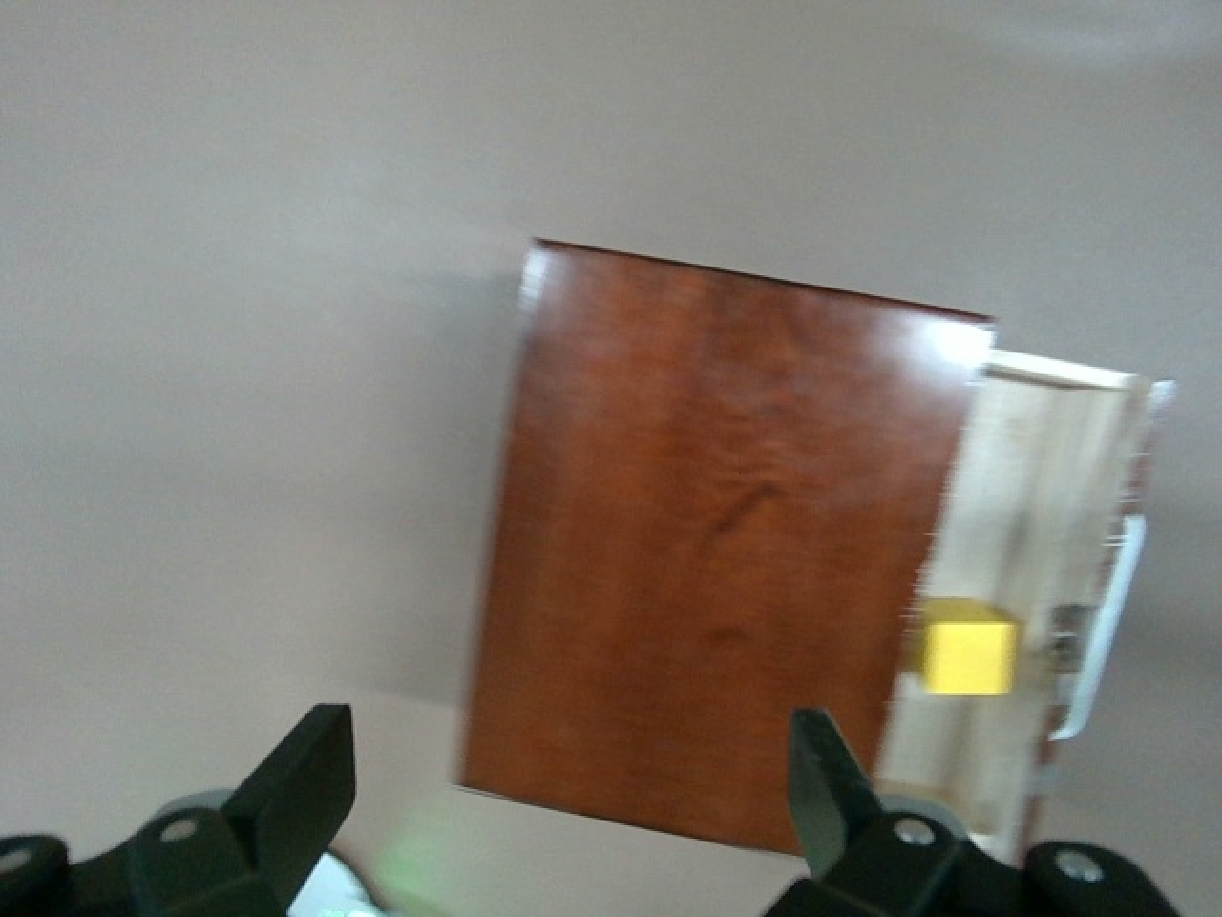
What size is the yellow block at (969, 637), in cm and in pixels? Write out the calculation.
Real span ≈ 6.5 cm
Edge pixels: (969, 598), (969, 694)
Span in pixels = 694 - 598 = 96 px
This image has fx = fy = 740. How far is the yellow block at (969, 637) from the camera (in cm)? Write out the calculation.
Depth = focal length · real span / span in pixels = 740 · 6.5 / 96 = 50.1 cm
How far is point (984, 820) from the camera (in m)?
0.489
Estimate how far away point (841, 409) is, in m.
0.414
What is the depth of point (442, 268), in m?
0.636
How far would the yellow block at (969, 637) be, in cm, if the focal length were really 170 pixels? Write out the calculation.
Depth = focal length · real span / span in pixels = 170 · 6.5 / 96 = 11.5 cm
